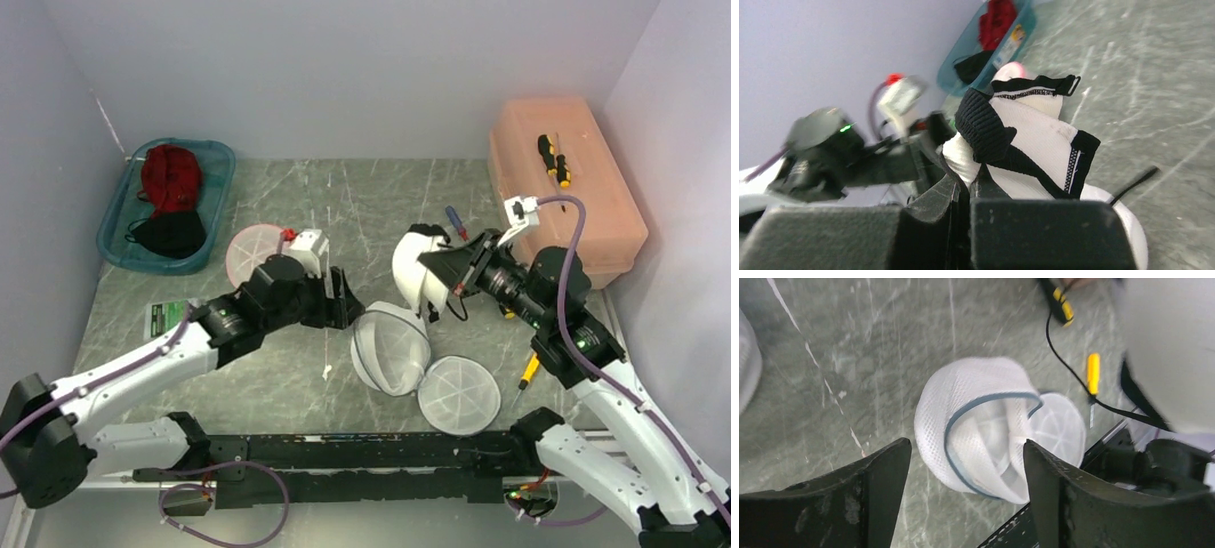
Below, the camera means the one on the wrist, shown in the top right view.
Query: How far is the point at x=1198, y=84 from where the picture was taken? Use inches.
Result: 14.6 inches
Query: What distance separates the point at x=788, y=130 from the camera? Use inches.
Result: 25.0 inches
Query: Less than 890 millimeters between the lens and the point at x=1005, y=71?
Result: yes
